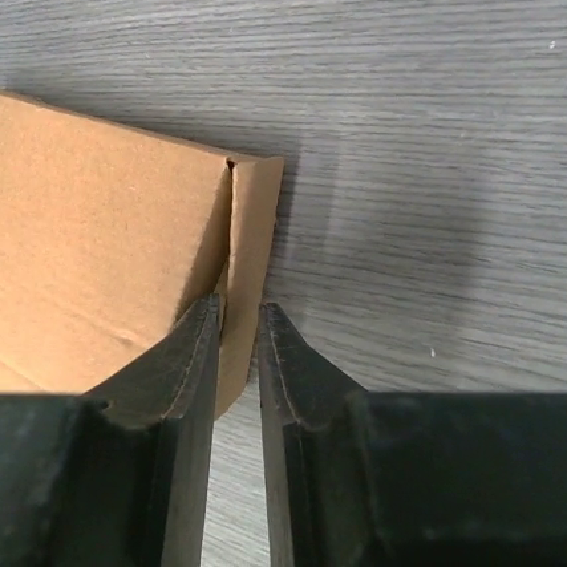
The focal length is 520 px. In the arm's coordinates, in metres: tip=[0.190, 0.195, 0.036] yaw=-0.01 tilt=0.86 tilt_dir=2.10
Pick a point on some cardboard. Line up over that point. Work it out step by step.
Cardboard: at (75, 229)
Going straight down, the gripper lands at: (236, 310)
Gap right in the image ≈ -0.046 m
Gap up in the image ≈ 0.022 m
Image right, in the arm's axes = (cos(yaw), sin(yaw)) = (cos(-0.01), sin(-0.01)) = (1.000, -0.010)
Image up, in the arm's axes = (-sin(yaw), cos(yaw)) = (0.010, 1.000)
Move = gap right · image right + gap up · image up = -0.046 · (1.000, -0.010) + 0.022 · (0.010, 1.000) = (-0.046, 0.022) m
New position = tip + move = (0.190, 0.195) + (-0.046, 0.022) = (0.144, 0.217) m
Length of the move = √((-0.046)² + 0.022²) = 0.051 m
Lined up to begin with (within 0.02 m)? 0.051 ≥ 0.02, so no
